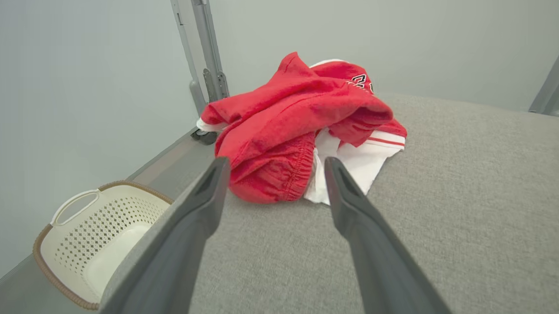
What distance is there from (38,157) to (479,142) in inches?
33.19

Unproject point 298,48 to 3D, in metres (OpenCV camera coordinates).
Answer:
(0.062, -0.347, 0.742)

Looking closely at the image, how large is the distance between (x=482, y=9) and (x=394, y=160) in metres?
0.529

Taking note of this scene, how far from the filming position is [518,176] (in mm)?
236

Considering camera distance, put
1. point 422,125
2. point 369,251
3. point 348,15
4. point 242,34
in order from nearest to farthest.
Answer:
1. point 369,251
2. point 422,125
3. point 348,15
4. point 242,34

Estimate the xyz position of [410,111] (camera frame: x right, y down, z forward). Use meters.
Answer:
(0.189, -0.067, 0.344)

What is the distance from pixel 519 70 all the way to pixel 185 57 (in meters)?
0.958

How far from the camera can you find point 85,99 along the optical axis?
0.581m

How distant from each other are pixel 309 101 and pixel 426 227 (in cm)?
14.6

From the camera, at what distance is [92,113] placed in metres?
0.606

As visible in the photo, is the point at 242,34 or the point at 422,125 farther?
the point at 242,34

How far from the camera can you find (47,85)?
19.77 inches

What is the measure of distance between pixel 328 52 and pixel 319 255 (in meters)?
0.660

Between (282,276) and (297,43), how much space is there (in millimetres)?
711

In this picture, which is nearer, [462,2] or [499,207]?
[499,207]

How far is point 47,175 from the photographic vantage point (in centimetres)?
55.0

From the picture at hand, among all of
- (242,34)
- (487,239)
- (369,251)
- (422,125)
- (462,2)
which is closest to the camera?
(369,251)

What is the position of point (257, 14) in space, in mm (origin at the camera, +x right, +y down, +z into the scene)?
(-67, -454, 734)

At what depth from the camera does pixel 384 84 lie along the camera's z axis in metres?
0.701

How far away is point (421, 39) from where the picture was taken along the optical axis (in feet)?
1.960

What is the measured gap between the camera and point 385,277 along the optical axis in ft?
0.197

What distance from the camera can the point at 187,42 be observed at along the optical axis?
80.1 cm

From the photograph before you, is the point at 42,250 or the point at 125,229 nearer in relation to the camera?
the point at 42,250
